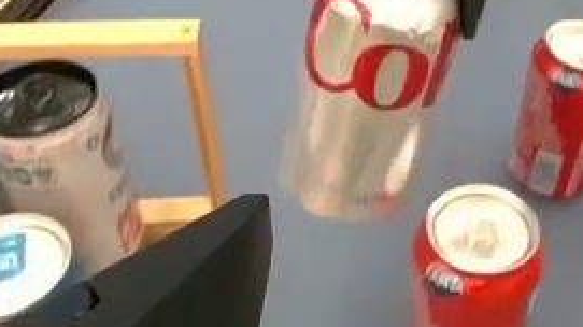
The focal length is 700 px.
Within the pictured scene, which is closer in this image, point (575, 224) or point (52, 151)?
point (52, 151)

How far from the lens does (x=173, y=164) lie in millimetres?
570

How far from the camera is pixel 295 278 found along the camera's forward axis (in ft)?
1.60

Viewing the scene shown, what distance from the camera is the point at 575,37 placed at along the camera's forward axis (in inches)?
17.09

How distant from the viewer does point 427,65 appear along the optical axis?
27.8 cm

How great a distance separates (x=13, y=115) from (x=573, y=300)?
1.169 ft

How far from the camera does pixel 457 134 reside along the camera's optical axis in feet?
1.88

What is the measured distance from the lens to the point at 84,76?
0.37m

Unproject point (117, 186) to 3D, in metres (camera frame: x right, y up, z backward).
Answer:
(-0.089, -0.011, -0.388)

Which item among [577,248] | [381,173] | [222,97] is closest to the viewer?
[381,173]

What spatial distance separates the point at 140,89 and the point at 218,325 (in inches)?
22.34

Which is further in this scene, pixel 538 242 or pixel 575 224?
pixel 575 224

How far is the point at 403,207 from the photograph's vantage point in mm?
525

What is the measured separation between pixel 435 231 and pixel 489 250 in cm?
2.8

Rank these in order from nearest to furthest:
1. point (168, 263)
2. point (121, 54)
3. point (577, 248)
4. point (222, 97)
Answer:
point (168, 263) → point (121, 54) → point (577, 248) → point (222, 97)

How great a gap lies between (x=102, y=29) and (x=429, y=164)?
0.28 metres

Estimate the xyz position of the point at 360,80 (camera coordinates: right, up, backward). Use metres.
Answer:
(0.029, 0.034, -0.286)

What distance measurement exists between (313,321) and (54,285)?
0.19 metres

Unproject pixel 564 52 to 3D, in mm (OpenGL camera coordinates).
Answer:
(177, 71, -428)

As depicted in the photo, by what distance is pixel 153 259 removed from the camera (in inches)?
3.37

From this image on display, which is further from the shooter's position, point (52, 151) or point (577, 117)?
point (577, 117)

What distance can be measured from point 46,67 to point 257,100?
0.26 metres

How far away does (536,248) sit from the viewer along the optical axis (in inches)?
12.92
